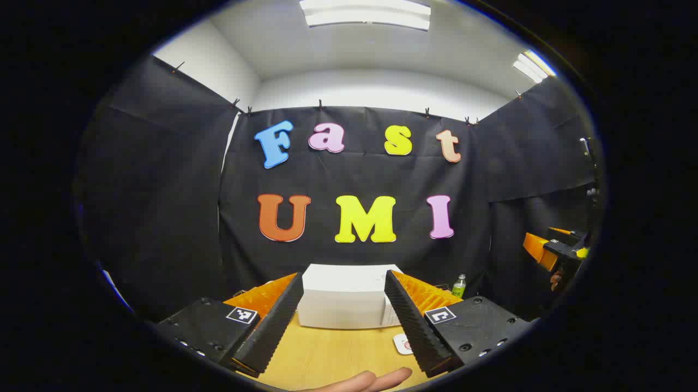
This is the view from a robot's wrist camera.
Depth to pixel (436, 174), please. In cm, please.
Maybe 97.7 centimeters.
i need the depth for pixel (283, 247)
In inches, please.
The depth is 35.7 inches.
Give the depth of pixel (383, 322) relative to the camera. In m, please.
Around 0.457 meters.
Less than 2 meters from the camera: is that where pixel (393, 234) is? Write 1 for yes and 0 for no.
1
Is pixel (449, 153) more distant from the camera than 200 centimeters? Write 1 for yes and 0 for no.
0
